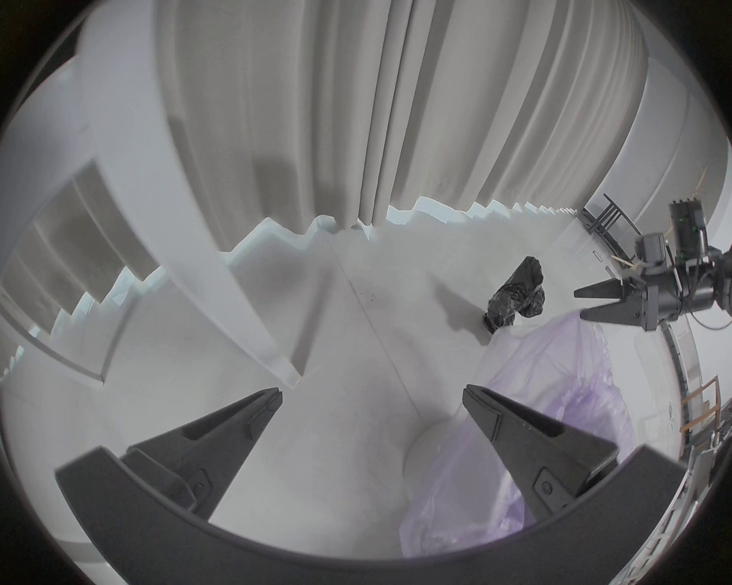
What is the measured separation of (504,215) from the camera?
2.762 feet

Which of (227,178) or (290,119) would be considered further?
(227,178)

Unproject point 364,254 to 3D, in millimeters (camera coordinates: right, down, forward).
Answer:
(-6, -102, 508)

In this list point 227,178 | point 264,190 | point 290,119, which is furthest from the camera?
point 264,190

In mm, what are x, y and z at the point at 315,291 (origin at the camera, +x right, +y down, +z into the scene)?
(-112, -4, 421)

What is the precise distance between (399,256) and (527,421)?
1.635ft

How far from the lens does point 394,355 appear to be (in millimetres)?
366

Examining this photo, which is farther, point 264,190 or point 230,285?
point 264,190

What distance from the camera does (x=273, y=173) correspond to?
0.360 metres

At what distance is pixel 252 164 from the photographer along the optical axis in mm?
350

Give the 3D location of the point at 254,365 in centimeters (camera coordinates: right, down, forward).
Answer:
(-20.0, 12.9, 31.2)

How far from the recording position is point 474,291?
1.621 feet

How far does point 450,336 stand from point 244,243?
56.7 cm

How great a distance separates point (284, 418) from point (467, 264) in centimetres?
59.8

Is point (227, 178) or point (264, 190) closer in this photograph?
point (227, 178)

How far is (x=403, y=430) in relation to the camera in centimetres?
28.9

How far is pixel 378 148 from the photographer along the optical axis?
361 millimetres

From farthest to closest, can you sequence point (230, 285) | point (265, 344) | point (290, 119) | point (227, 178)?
point (227, 178) → point (290, 119) → point (265, 344) → point (230, 285)

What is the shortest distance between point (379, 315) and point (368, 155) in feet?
1.151

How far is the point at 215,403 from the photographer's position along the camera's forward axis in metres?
0.259

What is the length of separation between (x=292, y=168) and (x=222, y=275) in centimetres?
35.9

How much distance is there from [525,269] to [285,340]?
494 mm

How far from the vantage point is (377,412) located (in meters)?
0.303
